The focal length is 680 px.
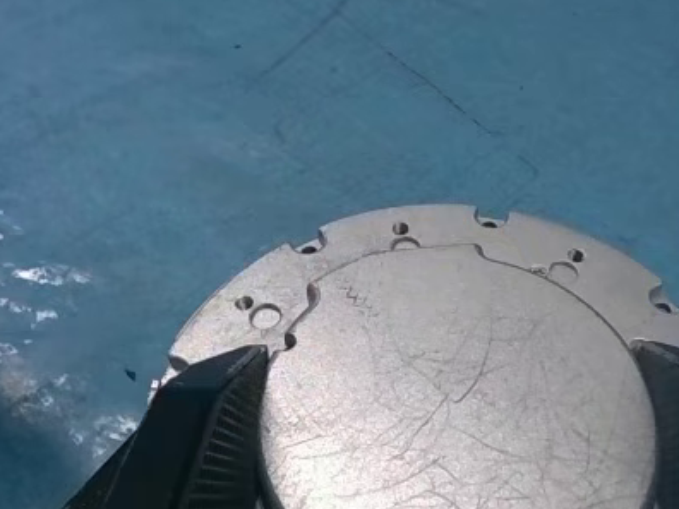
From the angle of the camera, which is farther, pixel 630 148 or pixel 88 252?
pixel 630 148

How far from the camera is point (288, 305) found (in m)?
0.12

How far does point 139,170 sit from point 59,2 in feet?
0.36

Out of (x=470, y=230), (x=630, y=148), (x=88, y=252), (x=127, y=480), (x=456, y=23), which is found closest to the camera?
(x=127, y=480)

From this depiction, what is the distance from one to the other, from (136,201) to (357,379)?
111 mm

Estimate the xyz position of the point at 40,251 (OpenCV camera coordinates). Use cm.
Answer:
(-7.5, -0.1, 17.3)

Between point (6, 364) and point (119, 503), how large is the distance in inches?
3.84

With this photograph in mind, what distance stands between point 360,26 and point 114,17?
9.1 cm

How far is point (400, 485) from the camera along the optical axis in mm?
86

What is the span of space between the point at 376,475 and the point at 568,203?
0.12 meters

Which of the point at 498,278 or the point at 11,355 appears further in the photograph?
the point at 11,355

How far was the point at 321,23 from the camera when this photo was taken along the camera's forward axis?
25.4cm

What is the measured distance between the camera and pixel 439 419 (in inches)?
3.65

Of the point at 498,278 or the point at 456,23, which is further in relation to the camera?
the point at 456,23

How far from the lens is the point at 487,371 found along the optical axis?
0.10 metres

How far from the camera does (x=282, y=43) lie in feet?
0.80

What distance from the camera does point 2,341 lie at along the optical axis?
0.15m

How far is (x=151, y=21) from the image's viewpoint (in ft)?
0.83

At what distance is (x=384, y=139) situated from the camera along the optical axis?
0.678 ft

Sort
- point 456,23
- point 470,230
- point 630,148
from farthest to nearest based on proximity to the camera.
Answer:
point 456,23 > point 630,148 > point 470,230

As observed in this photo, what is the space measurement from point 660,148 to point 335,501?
16.8cm

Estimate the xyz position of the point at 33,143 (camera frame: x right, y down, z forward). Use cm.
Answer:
(-9.0, -3.2, 20.4)

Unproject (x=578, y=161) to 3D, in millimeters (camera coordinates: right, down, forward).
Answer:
(72, -27, 200)
